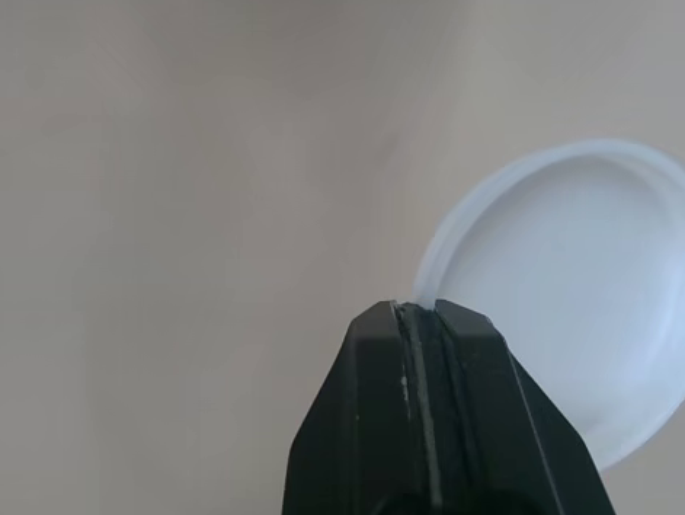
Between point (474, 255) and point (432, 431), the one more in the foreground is point (432, 431).
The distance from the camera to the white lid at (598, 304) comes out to 5.1 inches.
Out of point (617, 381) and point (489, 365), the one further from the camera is point (617, 381).
